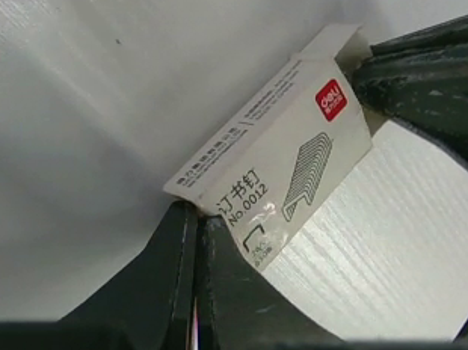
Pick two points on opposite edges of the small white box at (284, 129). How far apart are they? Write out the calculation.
Actual span ≈ 3.3 cm
Edges: (251, 99), (342, 180)
Span in pixels = √((342 − 251)² + (180 − 99)²) = 122 px
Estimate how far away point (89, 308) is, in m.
0.084
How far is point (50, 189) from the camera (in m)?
0.131
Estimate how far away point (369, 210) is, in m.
0.191
